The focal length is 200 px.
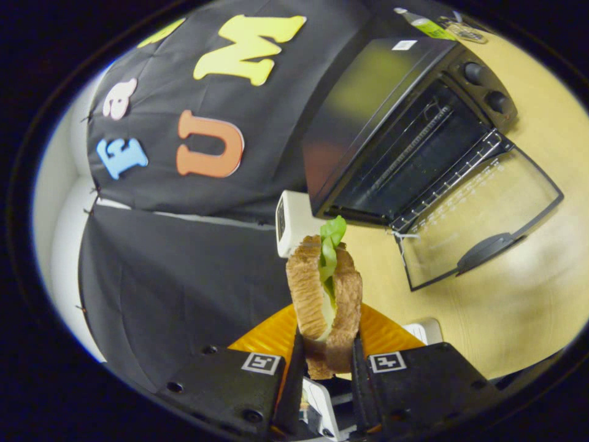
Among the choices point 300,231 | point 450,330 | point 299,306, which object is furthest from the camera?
point 300,231

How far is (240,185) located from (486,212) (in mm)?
792

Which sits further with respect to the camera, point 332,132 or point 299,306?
point 332,132

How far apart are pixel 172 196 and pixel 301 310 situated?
93.7 centimetres

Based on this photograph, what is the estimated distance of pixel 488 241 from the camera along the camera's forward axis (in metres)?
0.174

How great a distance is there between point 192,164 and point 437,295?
885 millimetres

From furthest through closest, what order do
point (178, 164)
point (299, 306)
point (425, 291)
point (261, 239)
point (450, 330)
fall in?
point (261, 239) → point (178, 164) → point (425, 291) → point (450, 330) → point (299, 306)

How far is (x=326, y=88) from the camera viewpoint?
0.472 m

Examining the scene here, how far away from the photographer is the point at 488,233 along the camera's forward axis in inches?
6.93

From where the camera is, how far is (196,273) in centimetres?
77.6

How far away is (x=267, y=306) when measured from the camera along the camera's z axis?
77.7 centimetres

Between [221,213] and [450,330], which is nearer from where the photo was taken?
[450,330]

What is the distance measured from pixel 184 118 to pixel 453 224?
2.755 ft

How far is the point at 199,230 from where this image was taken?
0.900 meters

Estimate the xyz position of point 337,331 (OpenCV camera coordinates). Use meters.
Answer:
(0.019, 0.062, 0.080)

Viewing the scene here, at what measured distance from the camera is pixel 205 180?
753 mm

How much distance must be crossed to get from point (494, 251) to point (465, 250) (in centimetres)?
5.3

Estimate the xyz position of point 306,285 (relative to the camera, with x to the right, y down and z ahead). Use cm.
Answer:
(0.5, 3.8, 9.7)

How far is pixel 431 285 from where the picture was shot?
26.0 cm

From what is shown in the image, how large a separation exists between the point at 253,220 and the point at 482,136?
0.916 meters

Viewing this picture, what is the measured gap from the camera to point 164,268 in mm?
735

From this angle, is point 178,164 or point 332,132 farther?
point 178,164

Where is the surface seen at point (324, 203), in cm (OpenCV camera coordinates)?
(4.1, -2.8, 27.1)
